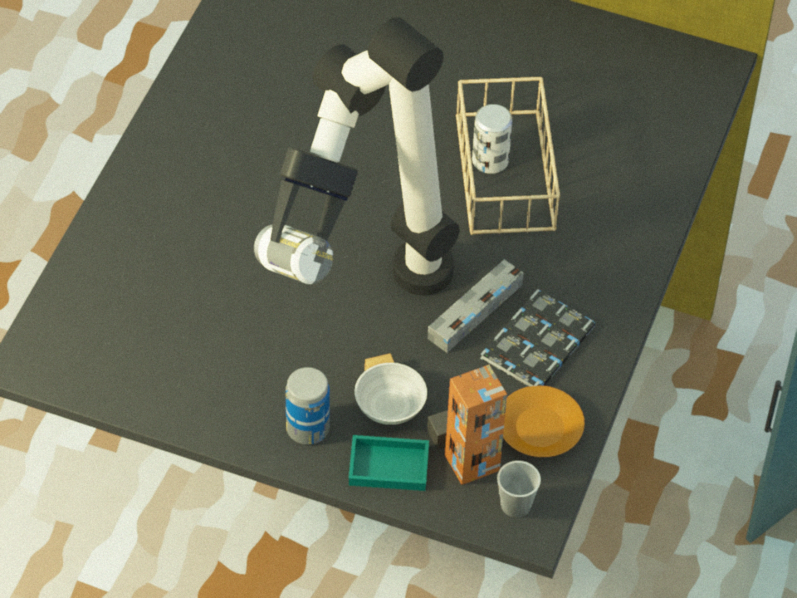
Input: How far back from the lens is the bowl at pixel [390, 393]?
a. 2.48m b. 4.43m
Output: b
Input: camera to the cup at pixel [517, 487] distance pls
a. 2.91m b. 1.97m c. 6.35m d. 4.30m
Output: d
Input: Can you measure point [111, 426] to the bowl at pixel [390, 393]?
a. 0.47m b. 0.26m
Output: a
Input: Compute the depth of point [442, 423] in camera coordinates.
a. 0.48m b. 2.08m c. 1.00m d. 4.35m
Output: d
